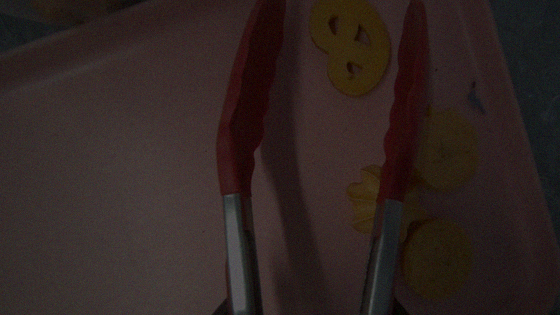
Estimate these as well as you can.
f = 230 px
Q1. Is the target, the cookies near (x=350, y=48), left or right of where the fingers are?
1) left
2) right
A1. 2

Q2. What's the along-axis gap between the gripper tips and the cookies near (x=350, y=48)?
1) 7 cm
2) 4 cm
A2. 1

